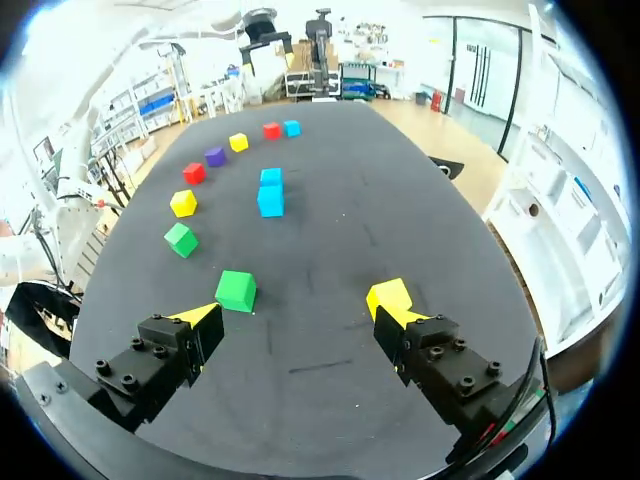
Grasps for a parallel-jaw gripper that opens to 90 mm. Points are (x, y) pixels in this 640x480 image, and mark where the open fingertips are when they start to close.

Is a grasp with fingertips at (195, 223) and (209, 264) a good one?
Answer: No

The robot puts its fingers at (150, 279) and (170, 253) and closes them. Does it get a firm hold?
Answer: No

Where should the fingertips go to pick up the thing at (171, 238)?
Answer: [[175, 258], [198, 234]]

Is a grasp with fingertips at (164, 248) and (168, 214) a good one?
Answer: No

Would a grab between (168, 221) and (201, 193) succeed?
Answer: Yes

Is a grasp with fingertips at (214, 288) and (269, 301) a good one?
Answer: Yes

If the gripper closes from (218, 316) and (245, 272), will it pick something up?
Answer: Yes

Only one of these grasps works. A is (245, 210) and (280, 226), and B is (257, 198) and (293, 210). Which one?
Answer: B

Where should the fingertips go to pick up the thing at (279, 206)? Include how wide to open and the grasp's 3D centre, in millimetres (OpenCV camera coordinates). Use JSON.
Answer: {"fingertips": [[254, 206], [291, 204]], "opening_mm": 53, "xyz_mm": [-46, -38, 290]}

